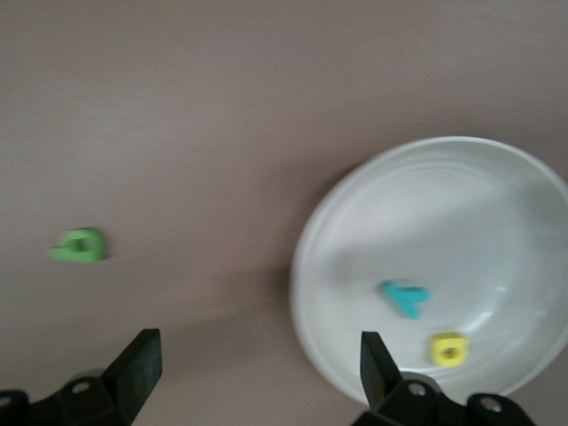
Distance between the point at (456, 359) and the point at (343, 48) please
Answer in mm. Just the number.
238
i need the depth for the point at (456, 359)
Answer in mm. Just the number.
256
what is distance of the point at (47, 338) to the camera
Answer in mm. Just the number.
264
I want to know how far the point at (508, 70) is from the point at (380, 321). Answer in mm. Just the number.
193
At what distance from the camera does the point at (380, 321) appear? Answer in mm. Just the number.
255
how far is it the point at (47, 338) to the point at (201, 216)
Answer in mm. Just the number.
158
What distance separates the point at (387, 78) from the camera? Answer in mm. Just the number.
225
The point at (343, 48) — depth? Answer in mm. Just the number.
222
